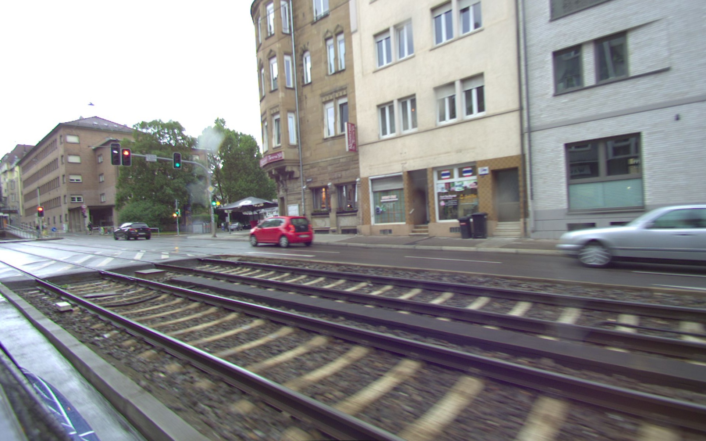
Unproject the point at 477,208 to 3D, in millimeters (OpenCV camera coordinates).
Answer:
(5763, -456, 16328)

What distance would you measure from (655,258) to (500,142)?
8.11m

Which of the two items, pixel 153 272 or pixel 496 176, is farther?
pixel 496 176

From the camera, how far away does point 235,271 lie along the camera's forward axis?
1093 centimetres

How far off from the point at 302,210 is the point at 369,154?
19.9ft

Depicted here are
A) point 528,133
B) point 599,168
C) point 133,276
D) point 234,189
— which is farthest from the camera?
point 234,189

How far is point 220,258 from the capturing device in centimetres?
1351

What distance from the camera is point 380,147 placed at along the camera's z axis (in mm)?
18952

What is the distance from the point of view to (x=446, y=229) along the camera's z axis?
1663 centimetres

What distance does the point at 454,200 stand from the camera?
55.1 ft

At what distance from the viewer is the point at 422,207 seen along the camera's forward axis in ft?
63.7

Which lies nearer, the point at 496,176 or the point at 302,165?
the point at 496,176

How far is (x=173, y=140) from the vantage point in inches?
2082

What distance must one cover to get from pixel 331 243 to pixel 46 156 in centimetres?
8018

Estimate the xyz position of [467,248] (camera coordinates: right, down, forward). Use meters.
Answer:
(4.35, 1.05, 13.26)

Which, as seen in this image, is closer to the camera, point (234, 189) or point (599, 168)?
point (599, 168)

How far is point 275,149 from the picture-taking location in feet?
75.7

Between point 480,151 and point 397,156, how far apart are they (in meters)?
4.15

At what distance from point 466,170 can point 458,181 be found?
576 millimetres

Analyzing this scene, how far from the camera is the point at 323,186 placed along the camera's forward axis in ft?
71.6

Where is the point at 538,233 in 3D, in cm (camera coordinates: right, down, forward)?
(733, 52, 1406)

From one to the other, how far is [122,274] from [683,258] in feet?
46.6

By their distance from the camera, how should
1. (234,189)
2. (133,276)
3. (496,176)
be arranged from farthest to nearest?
(234,189)
(496,176)
(133,276)
